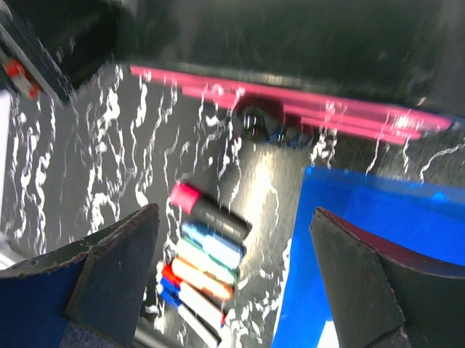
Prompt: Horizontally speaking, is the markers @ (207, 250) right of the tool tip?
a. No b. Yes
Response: a

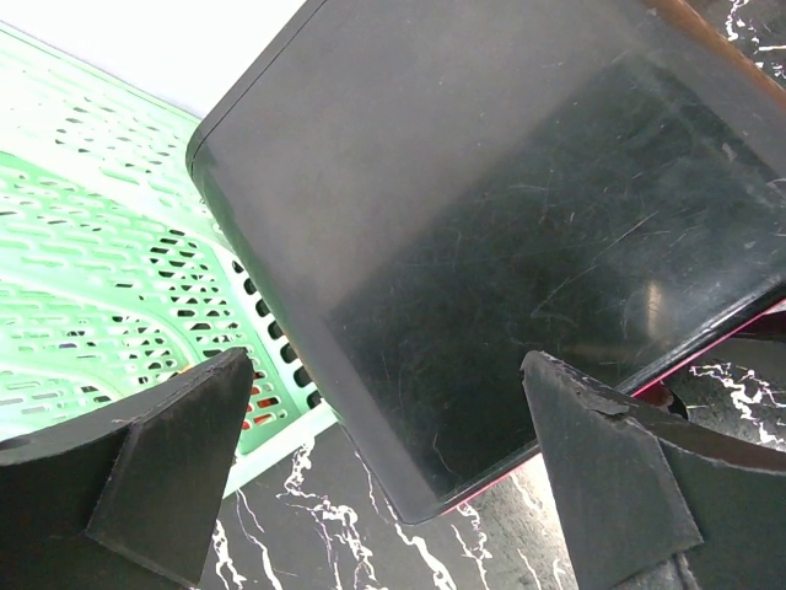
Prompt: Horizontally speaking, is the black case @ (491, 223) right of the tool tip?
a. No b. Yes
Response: b

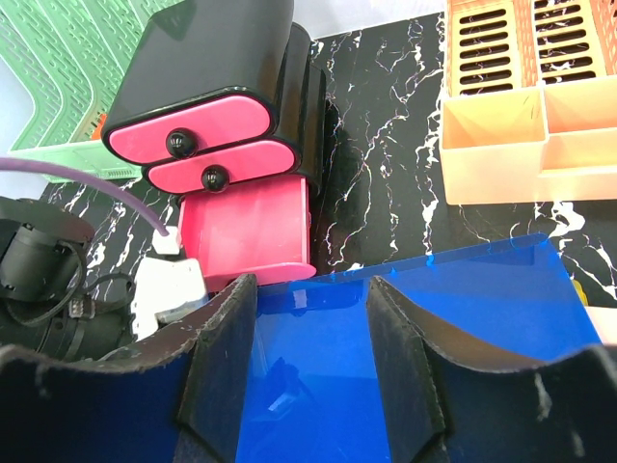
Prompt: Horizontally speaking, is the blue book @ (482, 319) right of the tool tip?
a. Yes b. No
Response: a

